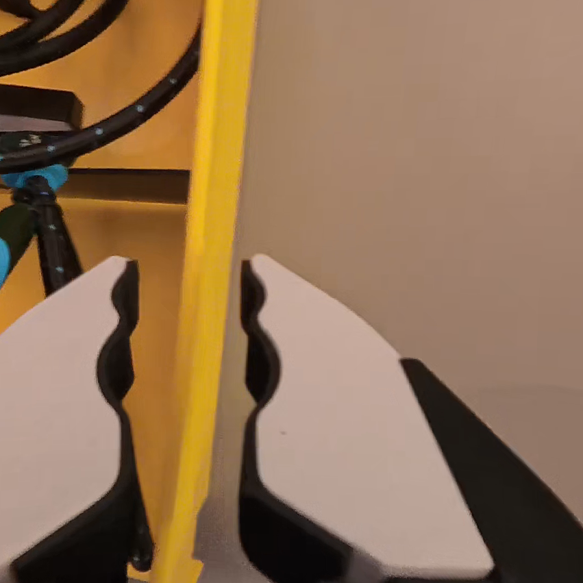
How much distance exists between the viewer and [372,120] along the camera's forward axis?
0.243 meters

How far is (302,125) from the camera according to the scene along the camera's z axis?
246 millimetres

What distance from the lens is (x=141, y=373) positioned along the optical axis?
0.250m

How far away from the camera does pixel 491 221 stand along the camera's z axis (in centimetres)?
23.8

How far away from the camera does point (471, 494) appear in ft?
0.253

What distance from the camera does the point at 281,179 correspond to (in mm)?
247

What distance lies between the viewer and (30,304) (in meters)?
0.256

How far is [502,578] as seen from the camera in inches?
2.66
